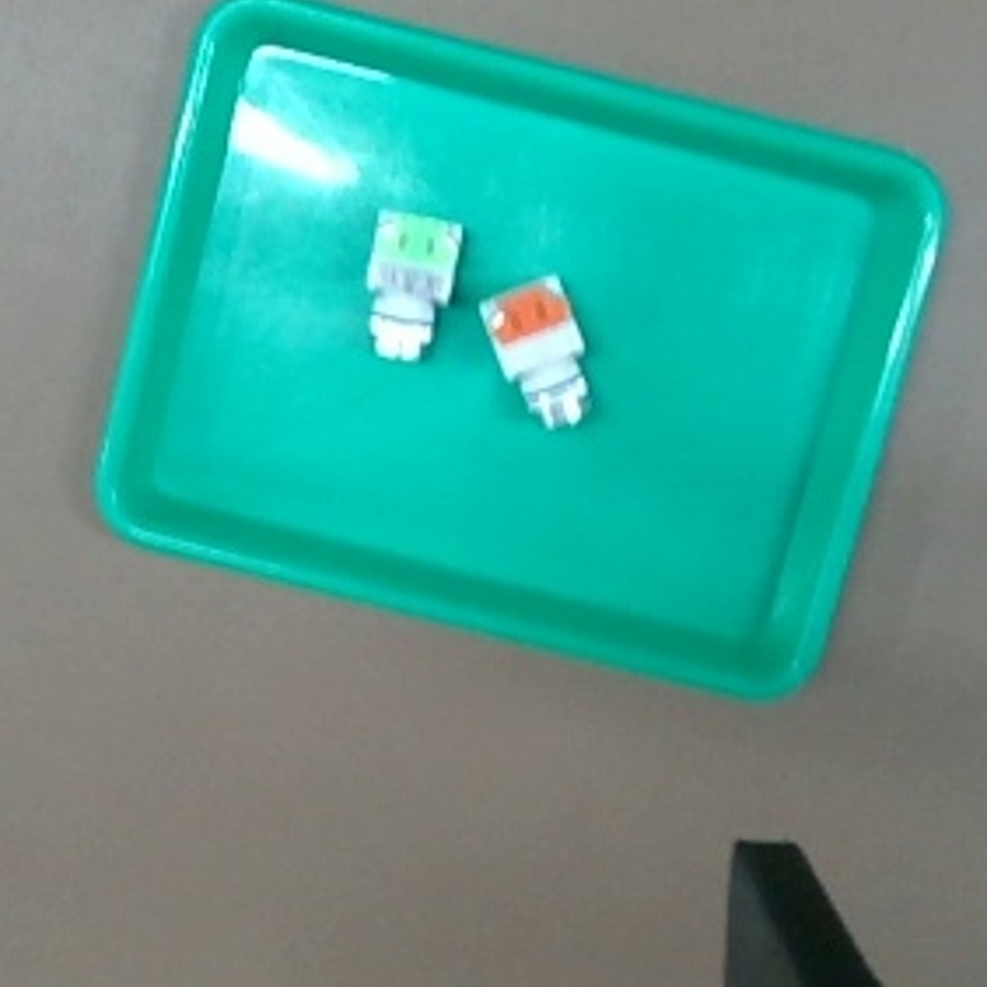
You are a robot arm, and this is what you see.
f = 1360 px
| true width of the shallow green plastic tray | 335 millimeters. |
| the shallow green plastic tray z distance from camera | 618 millimeters. |
